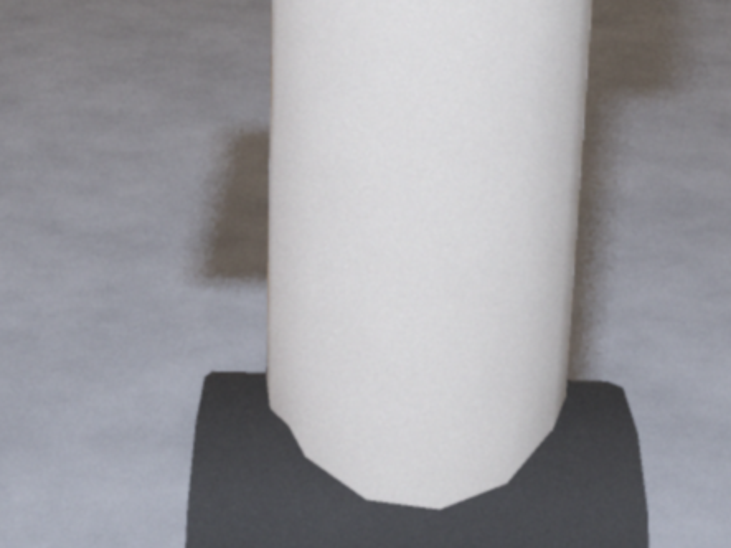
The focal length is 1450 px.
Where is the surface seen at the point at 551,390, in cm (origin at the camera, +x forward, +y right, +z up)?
(32.1, 4.1, -2.6)

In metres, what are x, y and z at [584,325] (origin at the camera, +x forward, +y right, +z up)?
(0.805, 0.122, -0.029)

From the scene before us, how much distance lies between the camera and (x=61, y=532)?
2.023ft

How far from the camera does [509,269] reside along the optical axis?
0.303m

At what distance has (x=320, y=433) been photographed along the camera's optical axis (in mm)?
315

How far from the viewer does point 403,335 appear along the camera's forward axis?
0.302 metres

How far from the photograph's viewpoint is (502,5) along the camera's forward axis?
11.33 inches

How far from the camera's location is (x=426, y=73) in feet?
0.947

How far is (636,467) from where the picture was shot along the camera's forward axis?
0.319 metres

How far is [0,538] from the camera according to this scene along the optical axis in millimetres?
611

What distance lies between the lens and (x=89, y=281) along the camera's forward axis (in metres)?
0.836

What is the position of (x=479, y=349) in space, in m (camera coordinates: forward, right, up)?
(0.305, 0.024, -0.016)
